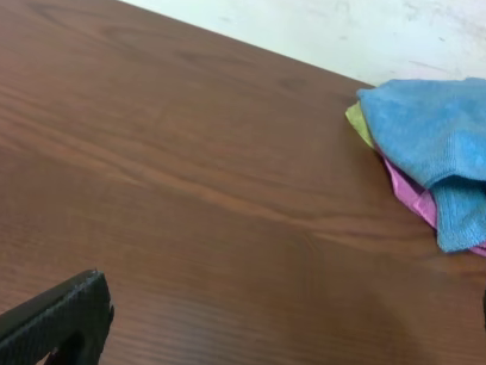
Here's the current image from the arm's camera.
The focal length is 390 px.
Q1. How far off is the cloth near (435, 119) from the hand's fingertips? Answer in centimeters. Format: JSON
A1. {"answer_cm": 38.7}

